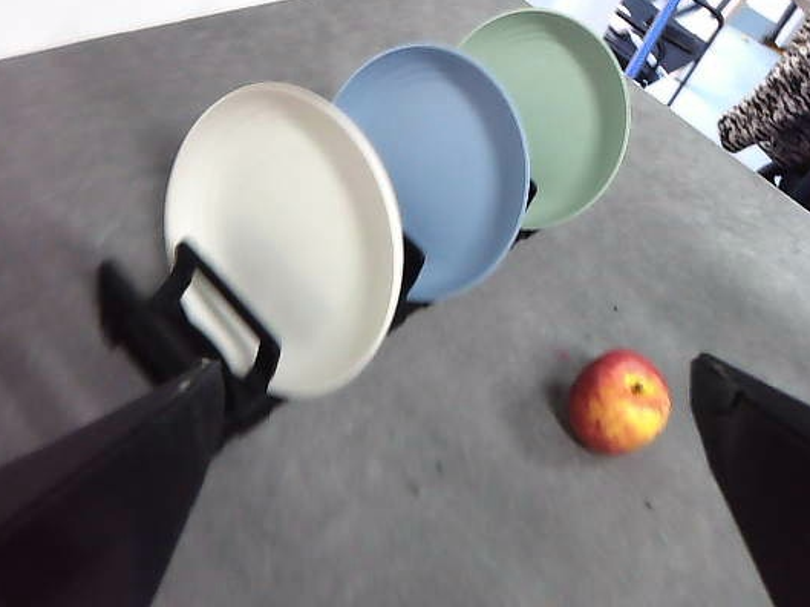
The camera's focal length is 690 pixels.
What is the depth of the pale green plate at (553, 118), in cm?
62.6
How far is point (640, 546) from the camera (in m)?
0.510
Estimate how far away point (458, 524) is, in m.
0.479
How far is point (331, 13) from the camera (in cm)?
87.3
